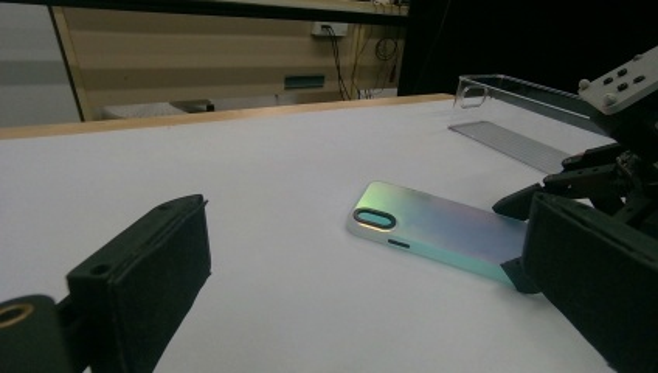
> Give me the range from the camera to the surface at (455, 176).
0.354 metres
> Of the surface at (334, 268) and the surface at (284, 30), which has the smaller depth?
the surface at (334, 268)
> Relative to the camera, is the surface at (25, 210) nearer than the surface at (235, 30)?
yes
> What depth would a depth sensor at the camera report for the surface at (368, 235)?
0.249 metres
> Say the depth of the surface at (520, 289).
0.214 metres
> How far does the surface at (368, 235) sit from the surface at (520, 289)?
0.104 metres
